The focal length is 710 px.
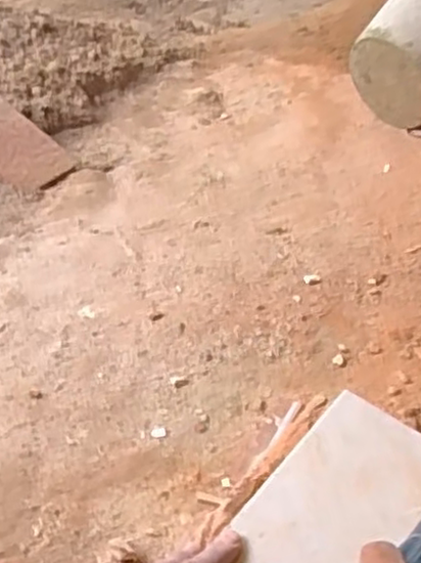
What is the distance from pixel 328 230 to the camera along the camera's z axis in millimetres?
963

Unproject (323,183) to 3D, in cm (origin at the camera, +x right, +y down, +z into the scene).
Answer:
(16.7, -14.3, 105.8)

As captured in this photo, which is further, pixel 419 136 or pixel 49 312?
pixel 419 136

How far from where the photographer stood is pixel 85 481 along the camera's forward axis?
0.664 meters

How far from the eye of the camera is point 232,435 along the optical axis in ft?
2.314

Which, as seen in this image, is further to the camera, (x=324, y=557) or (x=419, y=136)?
(x=419, y=136)

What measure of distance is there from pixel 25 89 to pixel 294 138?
17.35 inches

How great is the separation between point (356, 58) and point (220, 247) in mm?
422

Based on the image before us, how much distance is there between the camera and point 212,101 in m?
1.286

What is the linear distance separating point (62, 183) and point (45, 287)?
23.1 centimetres

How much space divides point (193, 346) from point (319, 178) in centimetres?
39.5

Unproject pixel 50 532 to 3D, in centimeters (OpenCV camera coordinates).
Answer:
(-14.3, 22.5, 62.5)

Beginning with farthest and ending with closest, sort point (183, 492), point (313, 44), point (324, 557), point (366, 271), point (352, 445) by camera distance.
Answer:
point (313, 44) → point (366, 271) → point (183, 492) → point (352, 445) → point (324, 557)

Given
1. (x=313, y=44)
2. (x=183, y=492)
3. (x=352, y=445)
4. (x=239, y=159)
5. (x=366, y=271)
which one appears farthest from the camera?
(x=313, y=44)

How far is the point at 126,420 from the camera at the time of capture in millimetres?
719

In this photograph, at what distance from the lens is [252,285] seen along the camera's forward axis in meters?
0.876

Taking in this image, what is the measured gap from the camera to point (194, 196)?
1.043 meters

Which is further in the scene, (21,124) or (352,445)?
(21,124)

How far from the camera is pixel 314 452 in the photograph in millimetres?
581

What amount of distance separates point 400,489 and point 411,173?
2.015 feet

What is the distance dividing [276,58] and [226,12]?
82.7 cm

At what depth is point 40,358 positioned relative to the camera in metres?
0.781

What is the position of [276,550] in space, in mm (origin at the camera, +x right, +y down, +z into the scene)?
(49, 199, 517)
